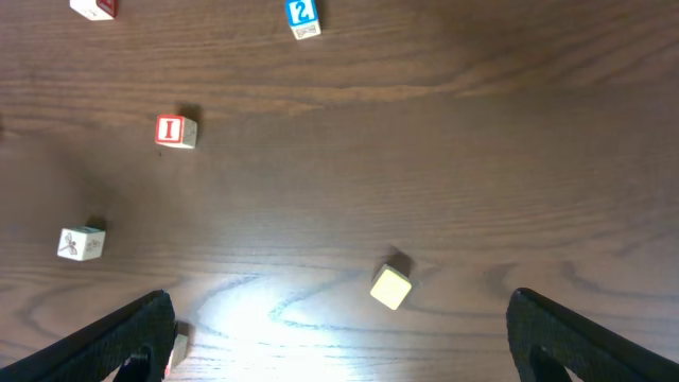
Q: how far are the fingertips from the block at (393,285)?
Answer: 255 mm from the fingertips.
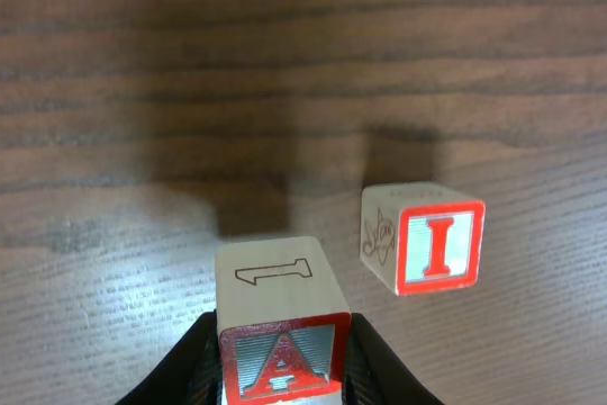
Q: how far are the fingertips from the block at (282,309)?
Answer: 17 mm from the fingertips.
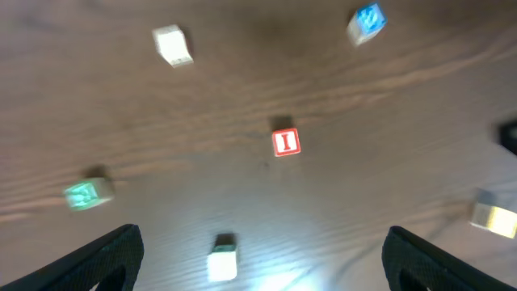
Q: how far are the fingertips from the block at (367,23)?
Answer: 323 mm from the fingertips.
